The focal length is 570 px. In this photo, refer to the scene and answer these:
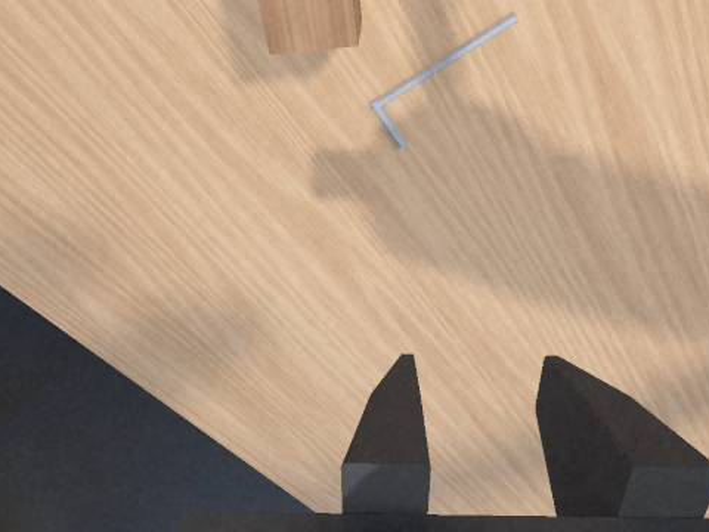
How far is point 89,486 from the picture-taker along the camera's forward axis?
85.28 inches

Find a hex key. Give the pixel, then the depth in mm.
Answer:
(432, 71), 289 mm

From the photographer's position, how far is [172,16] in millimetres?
284

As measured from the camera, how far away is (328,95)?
305 mm

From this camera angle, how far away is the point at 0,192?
35.6 cm

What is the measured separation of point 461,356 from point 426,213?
0.135 m

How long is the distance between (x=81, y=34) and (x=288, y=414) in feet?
1.051

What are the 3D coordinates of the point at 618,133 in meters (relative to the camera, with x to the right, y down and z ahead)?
(0.145, -0.073, 0.309)

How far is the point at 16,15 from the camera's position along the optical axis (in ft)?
0.944

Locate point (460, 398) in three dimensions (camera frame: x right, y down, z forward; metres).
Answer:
(0.086, 0.107, 0.462)

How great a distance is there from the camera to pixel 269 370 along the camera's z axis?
0.451 meters

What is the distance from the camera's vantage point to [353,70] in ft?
0.969

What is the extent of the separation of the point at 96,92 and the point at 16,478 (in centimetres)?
230.9

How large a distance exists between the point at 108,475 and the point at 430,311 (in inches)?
81.83

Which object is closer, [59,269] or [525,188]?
[525,188]

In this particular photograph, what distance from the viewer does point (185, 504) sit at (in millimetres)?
2222
